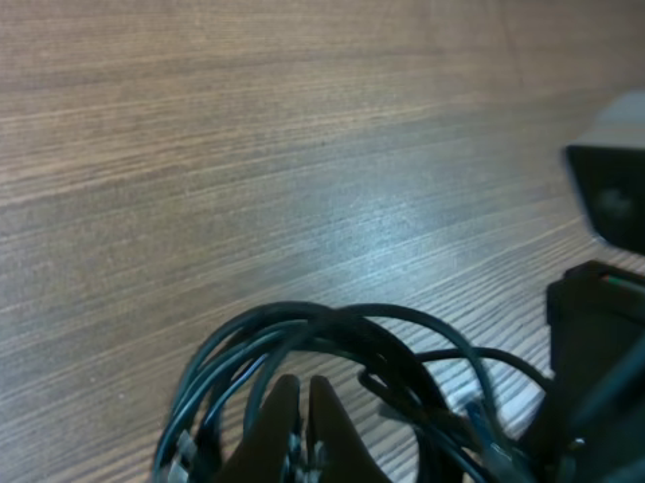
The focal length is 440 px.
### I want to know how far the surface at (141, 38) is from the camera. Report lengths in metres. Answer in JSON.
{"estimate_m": 0.236}

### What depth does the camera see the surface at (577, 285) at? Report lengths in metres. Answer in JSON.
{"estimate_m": 0.155}

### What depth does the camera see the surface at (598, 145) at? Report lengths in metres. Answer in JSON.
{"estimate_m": 0.118}

